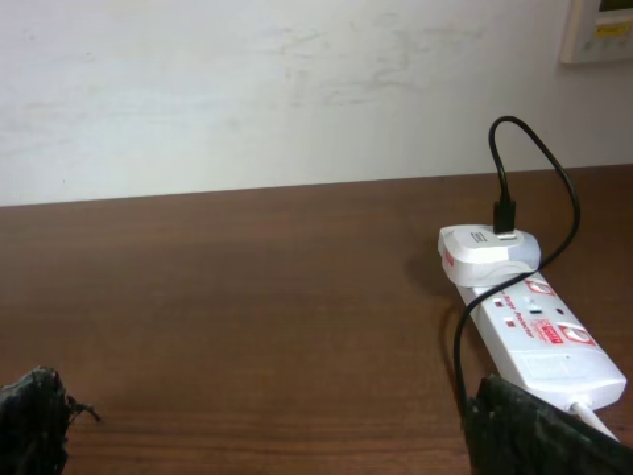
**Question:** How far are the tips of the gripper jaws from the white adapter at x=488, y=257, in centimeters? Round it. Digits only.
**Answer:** 29

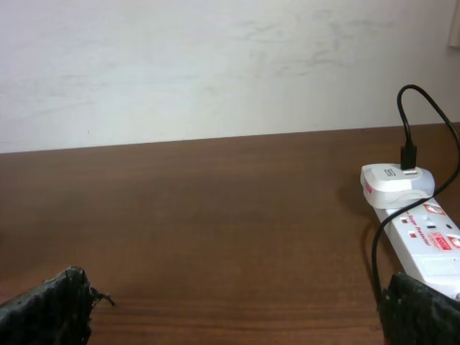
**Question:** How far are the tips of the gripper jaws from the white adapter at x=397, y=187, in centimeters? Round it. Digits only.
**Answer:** 29

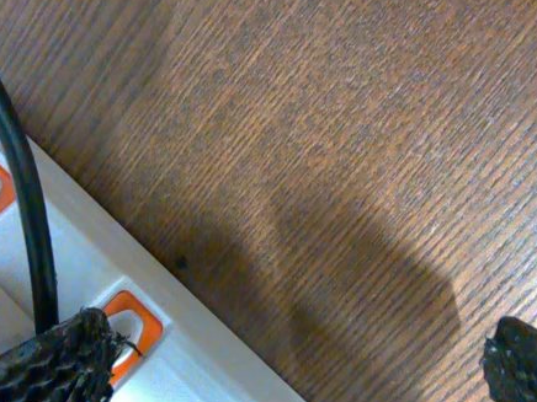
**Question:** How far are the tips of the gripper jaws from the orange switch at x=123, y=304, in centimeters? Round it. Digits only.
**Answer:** 5

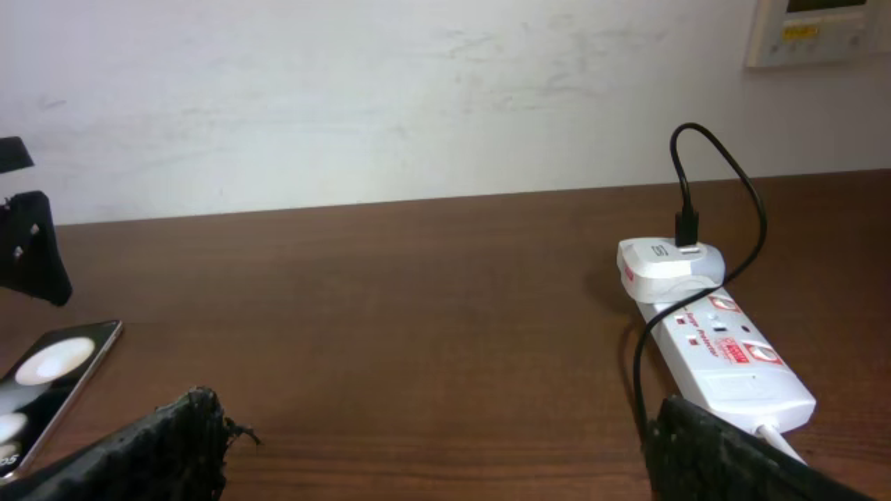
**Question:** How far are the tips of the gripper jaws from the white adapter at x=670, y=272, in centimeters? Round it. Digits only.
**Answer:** 29

